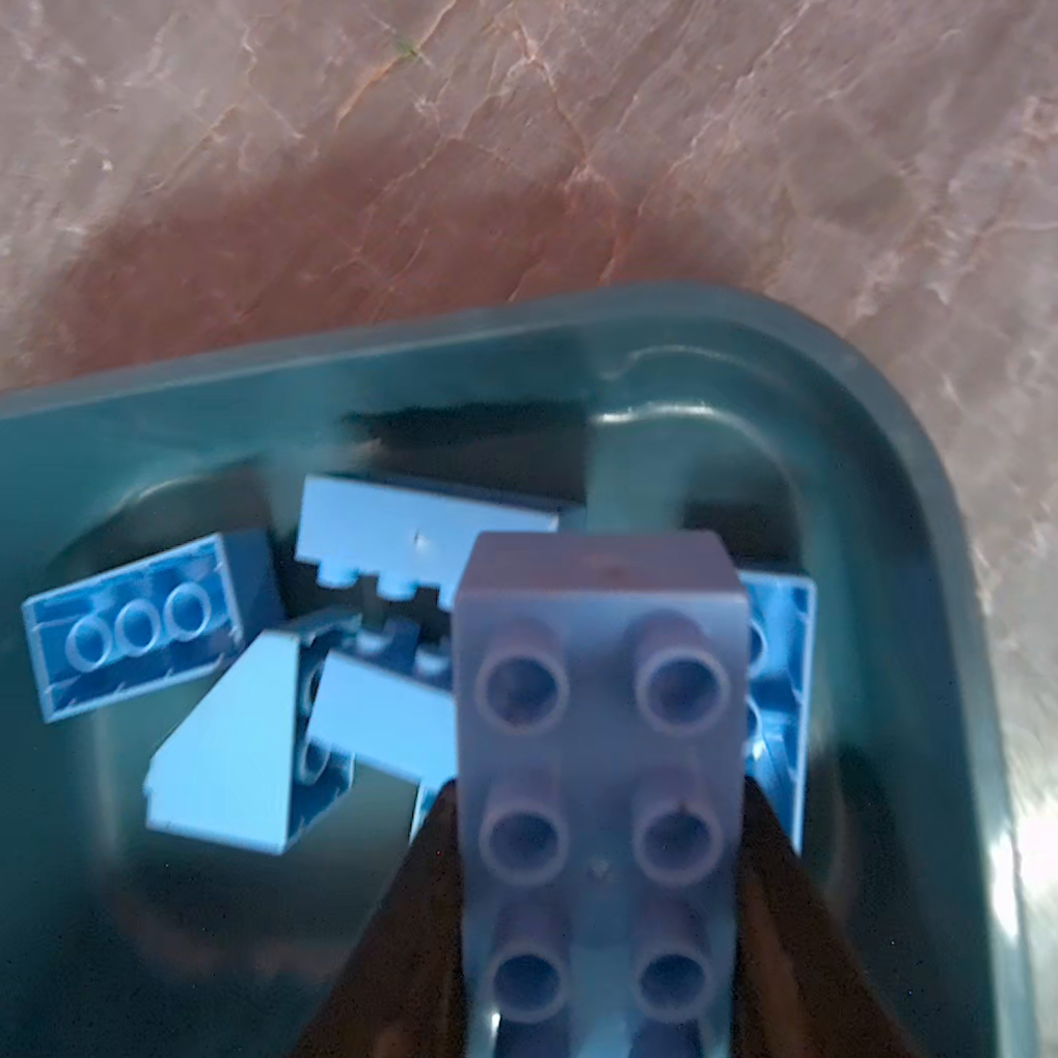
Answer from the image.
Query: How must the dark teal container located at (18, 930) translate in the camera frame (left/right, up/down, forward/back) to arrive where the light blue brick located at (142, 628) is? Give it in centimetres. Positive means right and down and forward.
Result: [2.8, -7.2, 0.8]
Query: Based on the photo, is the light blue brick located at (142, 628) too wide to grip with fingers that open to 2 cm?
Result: Yep
